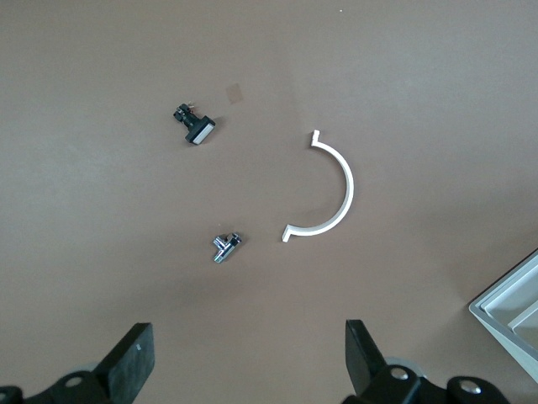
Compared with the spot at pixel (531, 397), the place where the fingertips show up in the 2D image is higher.
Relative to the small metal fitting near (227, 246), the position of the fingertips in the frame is lower.
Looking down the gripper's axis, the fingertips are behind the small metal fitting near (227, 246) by 39.8 cm.
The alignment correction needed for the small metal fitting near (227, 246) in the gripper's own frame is 6.7 cm left and 4.3 cm down.
